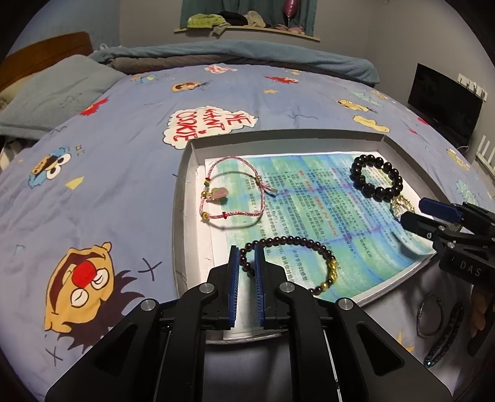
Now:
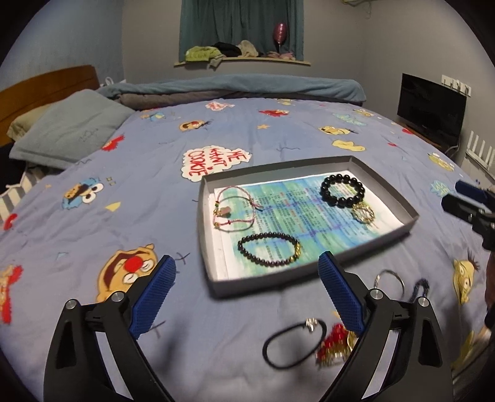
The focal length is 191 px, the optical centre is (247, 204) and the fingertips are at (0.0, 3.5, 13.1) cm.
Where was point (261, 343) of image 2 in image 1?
out of view
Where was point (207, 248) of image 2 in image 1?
[187, 258]
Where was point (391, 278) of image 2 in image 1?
[433, 305]
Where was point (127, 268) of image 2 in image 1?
[76, 279]
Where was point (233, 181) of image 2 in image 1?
[232, 149]
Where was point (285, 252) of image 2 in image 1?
[312, 271]
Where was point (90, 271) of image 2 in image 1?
[41, 278]
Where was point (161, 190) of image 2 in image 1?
[135, 160]
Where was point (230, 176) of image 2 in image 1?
[229, 143]
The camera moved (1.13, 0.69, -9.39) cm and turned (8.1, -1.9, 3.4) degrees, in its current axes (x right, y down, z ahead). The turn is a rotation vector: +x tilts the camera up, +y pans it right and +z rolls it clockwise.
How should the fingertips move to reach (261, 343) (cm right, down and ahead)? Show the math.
Match in image 1: out of view, so can't triangulate
Depth ≈ 13.4 cm
Right of the camera ≈ 1.3 cm
Down from the camera ≈ 12.1 cm
From the fingertips = (right, down, depth) - fingertips = (1.3, 12.1, 13.4) - (0.0, 3.5, 13.1) = (1.3, 8.6, 0.3) cm
If I closed now, would that point be between the fingertips? no
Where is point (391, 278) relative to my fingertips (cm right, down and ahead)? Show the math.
Match in image 1: (433, 305)
Lens distortion: too large to triangulate
Depth ≈ 16.9 cm
Right of the camera ≈ 17.4 cm
Down from the camera ≈ 9.0 cm
From the fingertips = (right, down, depth) - fingertips = (17.4, 9.0, 16.9) - (0.0, 3.5, 13.1) = (17.4, 5.5, 3.8) cm
If I closed now, would that point be between the fingertips? no
